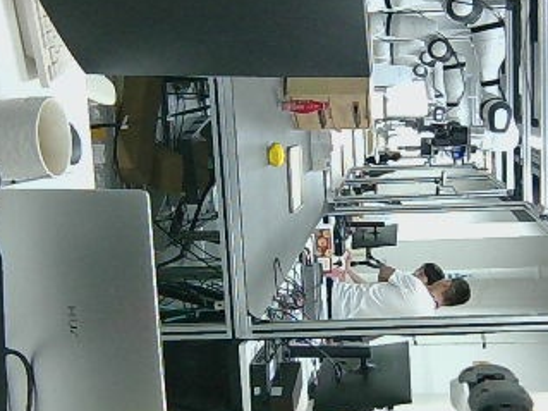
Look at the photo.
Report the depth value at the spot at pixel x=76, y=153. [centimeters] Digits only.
95.7
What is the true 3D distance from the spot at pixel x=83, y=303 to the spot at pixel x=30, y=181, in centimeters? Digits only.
14.0
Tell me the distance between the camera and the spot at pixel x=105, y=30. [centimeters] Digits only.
85.0
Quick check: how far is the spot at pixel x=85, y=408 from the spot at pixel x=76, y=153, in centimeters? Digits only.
29.1
